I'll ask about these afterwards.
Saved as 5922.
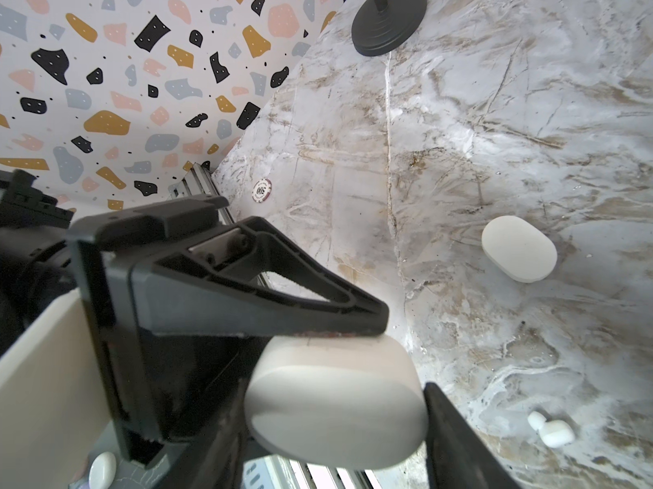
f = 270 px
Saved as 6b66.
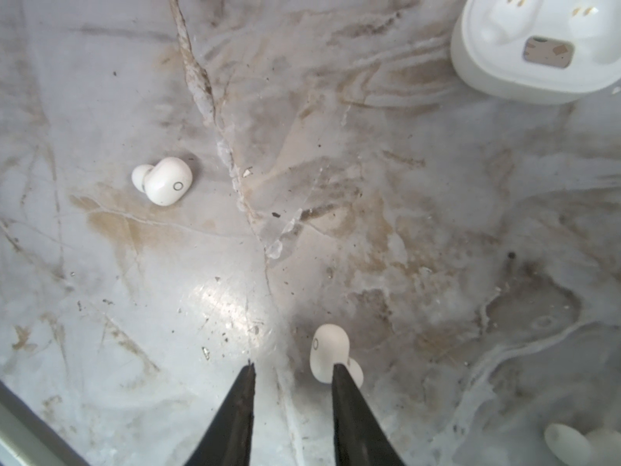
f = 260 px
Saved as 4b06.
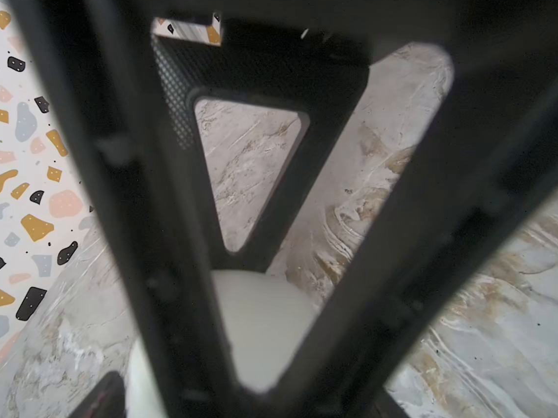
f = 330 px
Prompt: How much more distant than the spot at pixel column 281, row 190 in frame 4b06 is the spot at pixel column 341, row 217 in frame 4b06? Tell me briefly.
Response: The gap is 25 cm.

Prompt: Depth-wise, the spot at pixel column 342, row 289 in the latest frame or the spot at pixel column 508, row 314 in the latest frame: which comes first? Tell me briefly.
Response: That's the spot at pixel column 342, row 289 in the latest frame.

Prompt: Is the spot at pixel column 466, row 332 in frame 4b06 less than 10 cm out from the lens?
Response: No.

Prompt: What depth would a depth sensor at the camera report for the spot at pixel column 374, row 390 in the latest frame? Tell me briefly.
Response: It's about 4 cm away.

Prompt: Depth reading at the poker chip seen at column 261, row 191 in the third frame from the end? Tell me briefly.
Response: 46 cm or so.

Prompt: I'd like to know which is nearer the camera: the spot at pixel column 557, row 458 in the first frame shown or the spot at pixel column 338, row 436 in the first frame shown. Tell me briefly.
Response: Closer: the spot at pixel column 338, row 436 in the first frame shown

